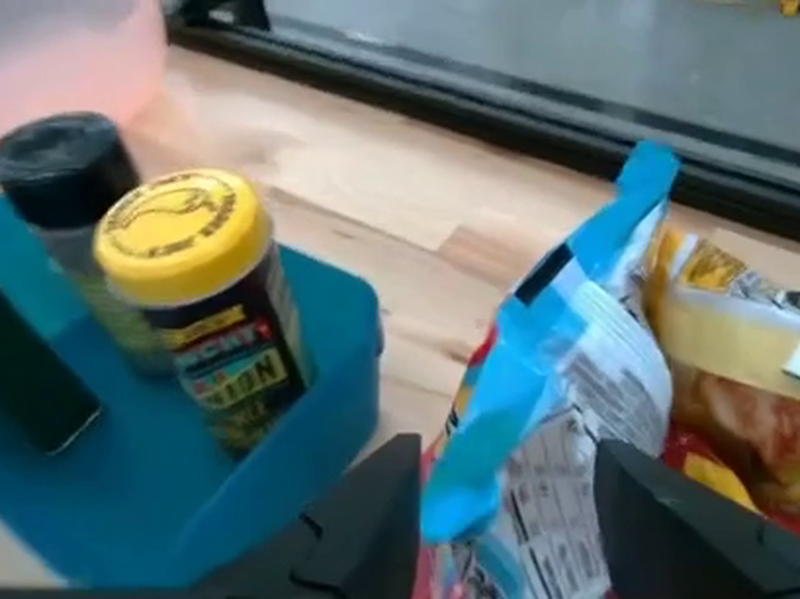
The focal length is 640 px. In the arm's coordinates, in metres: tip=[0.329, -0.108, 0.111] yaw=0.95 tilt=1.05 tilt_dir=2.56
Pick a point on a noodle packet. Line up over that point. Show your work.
Noodle packet: pixel (566, 374)
Going straight down, the gripper lands at: (515, 465)
Offset right in the image ≈ 0.011 m
Offset up in the image ≈ 0.021 m
Image right, in the arm's axes = (cos(yaw), sin(yaw)) = (cos(0.95), sin(0.95)) = (0.582, 0.813)
Image up, in the arm's axes = (-sin(yaw), cos(yaw)) = (-0.813, 0.582)
Move = offset right · image right + offset up · image up = 0.011 · (0.582, 0.813) + 0.021 · (-0.813, 0.582) = (-0.011, 0.021) m
Goal = tip + move = (0.329, -0.108) + (-0.011, 0.021) = (0.318, -0.087) m
Distance to move = √((-0.011)² + 0.021²) = 0.024 m
Lined up already (within 0.02 m)? 0.024 ≥ 0.02, so no
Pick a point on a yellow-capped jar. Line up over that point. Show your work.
Yellow-capped jar: pixel (184, 241)
Going straight down, the gripper lands at: (515, 465)
Offset right in the image ≈ -0.086 m
Offset up in the image ≈ 0.080 m
Image right, in the arm's axes = (cos(yaw), sin(yaw)) = (cos(0.95), sin(0.95)) = (0.582, 0.813)
Image up, in the arm's axes = (-sin(yaw), cos(yaw)) = (-0.813, 0.582)
Move = offset right · image right + offset up · image up = -0.086 · (0.582, 0.813) + 0.080 · (-0.813, 0.582) = (-0.115, -0.023) m
Goal = tip + move = (0.329, -0.108) + (-0.115, -0.023) = (0.214, -0.131) m
Distance to move = √((-0.115)² + (-0.023)²) = 0.117 m
Lined up already (within 0.02 m)? 0.117 ≥ 0.02, so no
